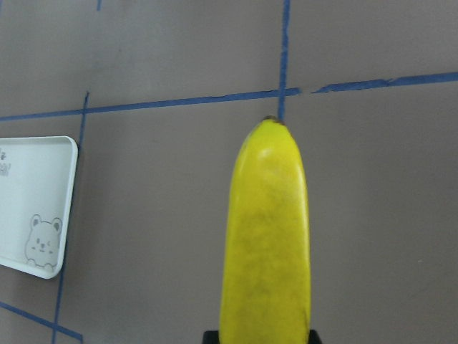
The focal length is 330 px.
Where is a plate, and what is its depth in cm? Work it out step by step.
Position in the image: (37, 165)
Edge pixels: (39, 137), (39, 276)
Apparent size = 276 - 137 = 139 px
Physical size ~ 27.9 cm
Distance = focal length * physical size / apparent size = 330 * 27.9 / 139 = 66.2 cm
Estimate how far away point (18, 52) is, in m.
0.789
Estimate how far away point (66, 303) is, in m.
0.590
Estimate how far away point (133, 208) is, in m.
0.544
